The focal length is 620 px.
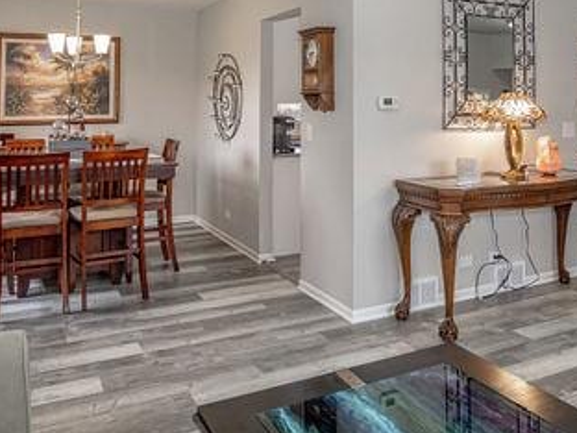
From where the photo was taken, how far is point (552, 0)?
178 inches

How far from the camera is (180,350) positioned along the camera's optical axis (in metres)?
3.59

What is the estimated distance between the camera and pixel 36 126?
6.96m

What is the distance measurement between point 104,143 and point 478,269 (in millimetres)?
4098

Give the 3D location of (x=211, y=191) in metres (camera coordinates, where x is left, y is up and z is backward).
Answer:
(0.84, 0.28, -7.09)

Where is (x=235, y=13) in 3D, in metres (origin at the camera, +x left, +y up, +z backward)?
(0.50, 1.97, -6.15)

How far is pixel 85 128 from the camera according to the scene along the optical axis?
7.17 m

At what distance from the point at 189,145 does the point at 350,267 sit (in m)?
4.12

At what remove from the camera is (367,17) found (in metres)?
3.93

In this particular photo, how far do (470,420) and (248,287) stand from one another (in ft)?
10.4

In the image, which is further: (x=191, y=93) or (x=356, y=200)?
(x=191, y=93)

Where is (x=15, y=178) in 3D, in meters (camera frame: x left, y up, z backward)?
(1.75, 0.25, -4.24)

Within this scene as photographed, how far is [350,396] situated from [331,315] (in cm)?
220

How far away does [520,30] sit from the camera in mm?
4379

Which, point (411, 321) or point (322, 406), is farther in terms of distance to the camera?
point (411, 321)

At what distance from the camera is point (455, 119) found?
423cm

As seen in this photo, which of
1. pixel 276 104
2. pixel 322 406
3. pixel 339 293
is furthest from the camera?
pixel 276 104

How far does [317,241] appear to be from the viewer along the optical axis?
452 centimetres

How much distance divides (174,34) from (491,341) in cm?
543

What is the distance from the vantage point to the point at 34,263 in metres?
4.38

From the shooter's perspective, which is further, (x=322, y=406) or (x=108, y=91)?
(x=108, y=91)

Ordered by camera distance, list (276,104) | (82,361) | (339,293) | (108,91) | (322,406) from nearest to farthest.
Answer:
(322,406) → (82,361) → (339,293) → (276,104) → (108,91)

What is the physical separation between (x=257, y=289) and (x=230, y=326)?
2.81 feet
